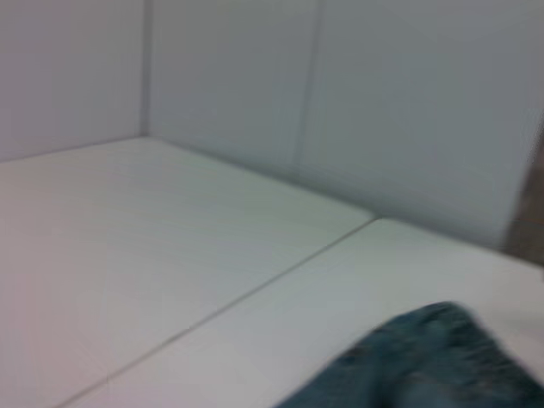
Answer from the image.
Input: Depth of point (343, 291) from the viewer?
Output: 66.6 centimeters
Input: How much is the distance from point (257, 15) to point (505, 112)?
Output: 46.5 centimeters
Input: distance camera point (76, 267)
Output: 65.0 centimeters
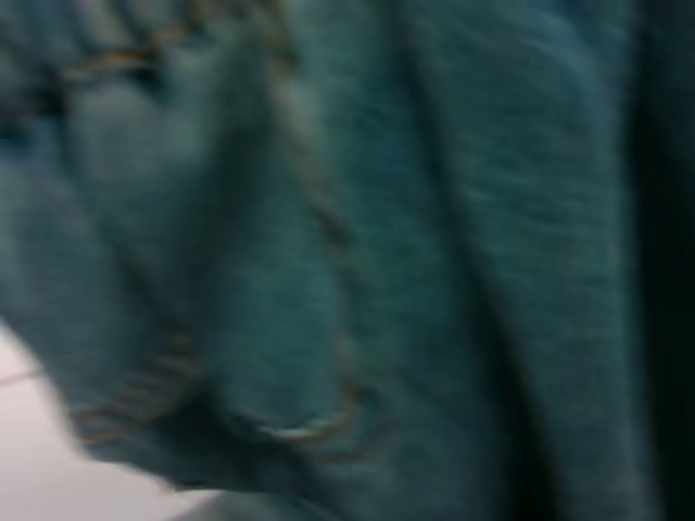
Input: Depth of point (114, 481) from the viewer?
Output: 27.1 centimeters
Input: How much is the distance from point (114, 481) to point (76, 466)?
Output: 1.8 centimeters
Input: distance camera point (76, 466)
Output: 27.5 centimeters
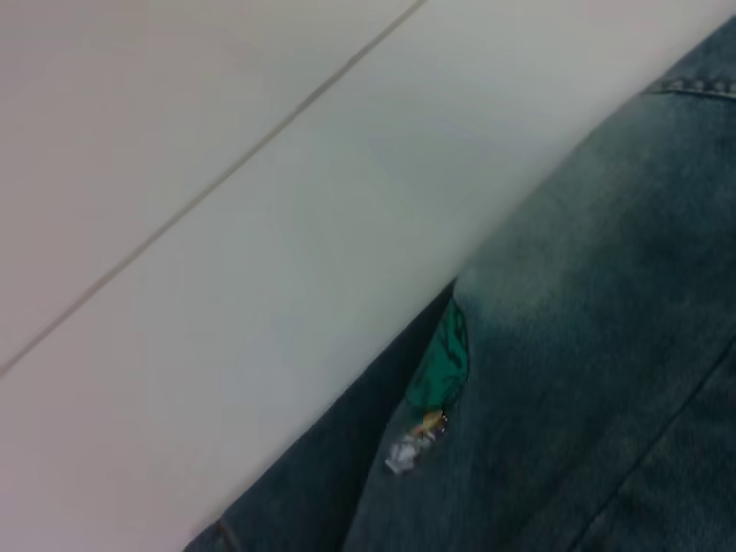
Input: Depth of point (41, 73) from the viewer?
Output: 42.2 centimeters
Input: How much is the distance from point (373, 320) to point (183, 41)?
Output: 22.2 centimeters
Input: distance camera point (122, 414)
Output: 30.0 centimeters
